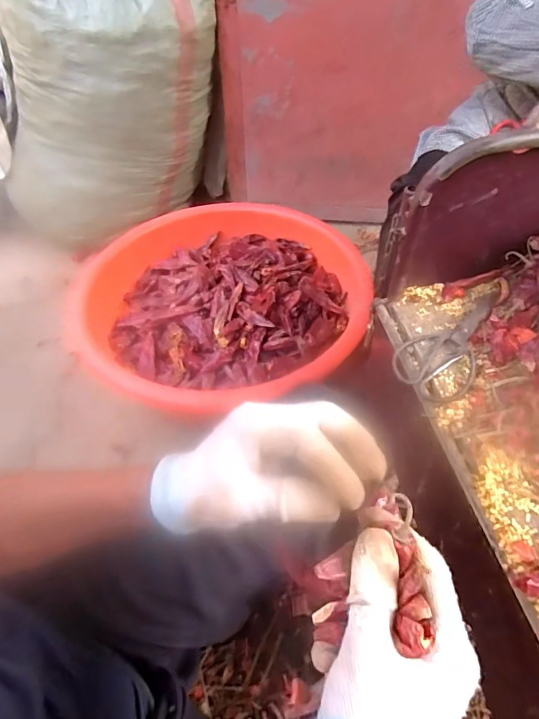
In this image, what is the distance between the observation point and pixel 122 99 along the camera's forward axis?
38.84 inches

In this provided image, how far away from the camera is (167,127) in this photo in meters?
1.056

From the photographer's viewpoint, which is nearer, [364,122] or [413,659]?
[413,659]

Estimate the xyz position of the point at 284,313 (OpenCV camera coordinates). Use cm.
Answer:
(3.1, -9.5, 86.9)

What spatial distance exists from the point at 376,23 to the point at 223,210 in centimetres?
54.7

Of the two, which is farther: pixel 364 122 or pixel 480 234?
pixel 364 122

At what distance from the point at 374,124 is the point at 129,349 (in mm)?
852

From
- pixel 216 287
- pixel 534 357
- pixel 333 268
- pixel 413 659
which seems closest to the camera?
pixel 413 659

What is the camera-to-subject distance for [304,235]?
1.051 m

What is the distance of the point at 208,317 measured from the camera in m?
0.861

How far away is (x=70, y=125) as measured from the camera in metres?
1.052

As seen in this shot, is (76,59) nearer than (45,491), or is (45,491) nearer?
(45,491)

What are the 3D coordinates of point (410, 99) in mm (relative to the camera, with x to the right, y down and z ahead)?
(361, -670, 1081)

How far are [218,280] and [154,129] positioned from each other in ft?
1.496

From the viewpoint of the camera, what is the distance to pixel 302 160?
1.250m

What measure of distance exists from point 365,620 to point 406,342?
0.392 metres

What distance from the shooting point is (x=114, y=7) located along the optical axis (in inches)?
34.64

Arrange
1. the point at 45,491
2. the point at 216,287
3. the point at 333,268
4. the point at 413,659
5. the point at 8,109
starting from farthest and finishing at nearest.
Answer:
the point at 8,109, the point at 333,268, the point at 216,287, the point at 45,491, the point at 413,659

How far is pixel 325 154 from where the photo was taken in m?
1.222

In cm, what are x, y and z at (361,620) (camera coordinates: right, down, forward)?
(4.6, 12.8, 23.5)

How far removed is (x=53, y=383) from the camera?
1027 mm

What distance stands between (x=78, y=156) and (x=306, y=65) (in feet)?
2.016

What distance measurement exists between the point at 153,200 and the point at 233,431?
111.5 cm
